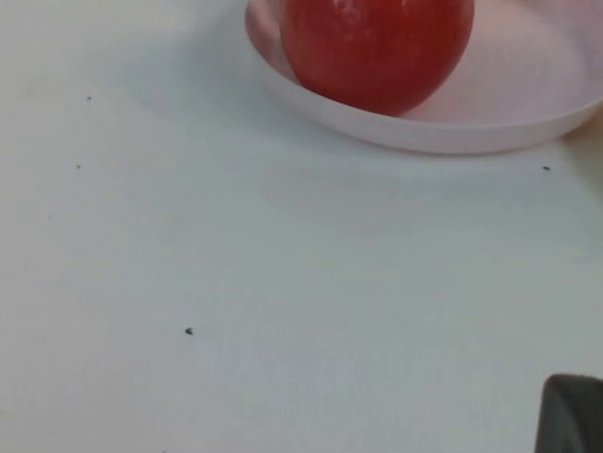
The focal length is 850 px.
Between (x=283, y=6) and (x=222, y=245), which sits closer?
(x=222, y=245)

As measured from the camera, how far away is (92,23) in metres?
0.451

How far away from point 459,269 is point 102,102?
18.4 centimetres

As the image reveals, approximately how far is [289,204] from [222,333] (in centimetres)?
7.3

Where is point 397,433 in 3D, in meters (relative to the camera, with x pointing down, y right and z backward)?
(0.062, 0.029, -0.255)

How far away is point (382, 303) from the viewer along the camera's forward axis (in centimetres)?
29.7

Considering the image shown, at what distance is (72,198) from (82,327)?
0.072m

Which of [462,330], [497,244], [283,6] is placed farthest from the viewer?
[283,6]

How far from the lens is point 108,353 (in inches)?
10.88

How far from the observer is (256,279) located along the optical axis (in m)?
0.305

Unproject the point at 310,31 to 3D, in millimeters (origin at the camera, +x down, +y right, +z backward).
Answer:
(-78, 4, -348)

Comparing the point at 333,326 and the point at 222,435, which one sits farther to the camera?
the point at 333,326

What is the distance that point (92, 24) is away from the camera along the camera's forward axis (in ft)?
1.475

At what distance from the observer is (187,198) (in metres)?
0.339

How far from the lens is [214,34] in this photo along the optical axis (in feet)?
1.455

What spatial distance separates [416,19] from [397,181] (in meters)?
0.064

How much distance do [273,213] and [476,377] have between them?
0.105 meters

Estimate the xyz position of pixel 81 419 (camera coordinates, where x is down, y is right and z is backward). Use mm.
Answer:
(59, -67, -256)

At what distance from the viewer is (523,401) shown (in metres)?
0.265

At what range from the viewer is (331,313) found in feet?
0.959

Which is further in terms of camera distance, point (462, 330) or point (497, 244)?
point (497, 244)

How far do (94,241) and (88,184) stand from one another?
0.035 metres

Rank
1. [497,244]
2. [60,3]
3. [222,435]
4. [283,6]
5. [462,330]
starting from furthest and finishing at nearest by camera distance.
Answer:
1. [60,3]
2. [283,6]
3. [497,244]
4. [462,330]
5. [222,435]
